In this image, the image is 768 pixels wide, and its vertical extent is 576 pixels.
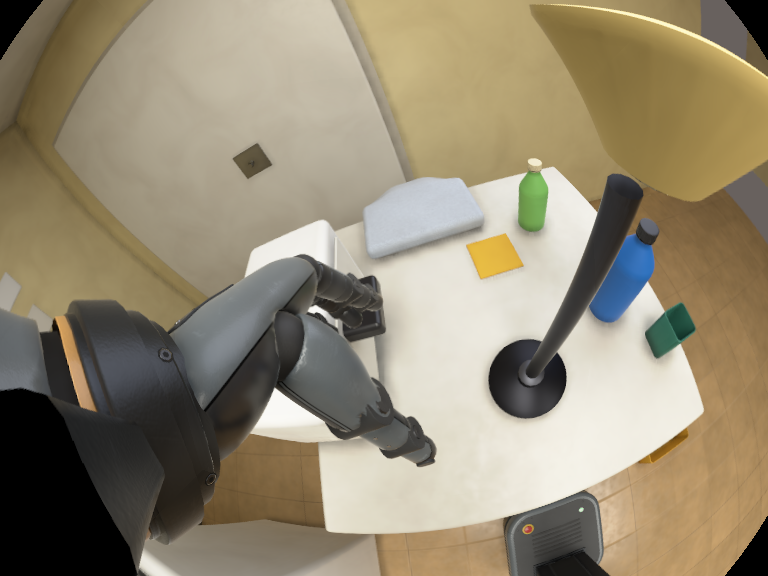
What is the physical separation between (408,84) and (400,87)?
0.136 feet

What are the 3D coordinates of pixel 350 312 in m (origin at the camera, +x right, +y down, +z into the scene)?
(-0.027, 0.019, 0.211)

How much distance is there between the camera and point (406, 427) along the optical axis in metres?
0.114

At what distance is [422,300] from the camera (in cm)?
70.9

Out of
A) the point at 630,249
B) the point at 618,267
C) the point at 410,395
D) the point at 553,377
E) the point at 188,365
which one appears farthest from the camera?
the point at 410,395

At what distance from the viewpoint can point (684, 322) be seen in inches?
12.98

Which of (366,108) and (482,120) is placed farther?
(482,120)

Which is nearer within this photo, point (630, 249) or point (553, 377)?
point (630, 249)

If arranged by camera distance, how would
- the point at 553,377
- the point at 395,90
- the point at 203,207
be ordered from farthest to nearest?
the point at 203,207 > the point at 395,90 > the point at 553,377

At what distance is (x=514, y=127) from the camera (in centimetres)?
121.1

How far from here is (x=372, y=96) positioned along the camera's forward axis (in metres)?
1.001

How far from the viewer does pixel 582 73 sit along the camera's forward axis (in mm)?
75

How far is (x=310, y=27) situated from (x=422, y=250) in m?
1.035

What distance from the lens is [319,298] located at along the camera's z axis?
0.189m

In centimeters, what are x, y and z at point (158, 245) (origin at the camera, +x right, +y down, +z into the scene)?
(-161.9, -30.5, 143.8)

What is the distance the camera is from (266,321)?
0.248 ft

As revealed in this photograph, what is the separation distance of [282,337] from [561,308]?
0.295m

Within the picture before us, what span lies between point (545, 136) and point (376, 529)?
1.941 meters

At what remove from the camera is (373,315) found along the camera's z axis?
1.531 feet

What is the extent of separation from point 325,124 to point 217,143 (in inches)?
22.20

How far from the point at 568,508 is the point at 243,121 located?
221.8 cm

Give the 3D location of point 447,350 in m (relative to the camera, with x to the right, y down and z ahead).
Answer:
(0.150, 0.147, 0.611)

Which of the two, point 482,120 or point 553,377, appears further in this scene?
point 482,120
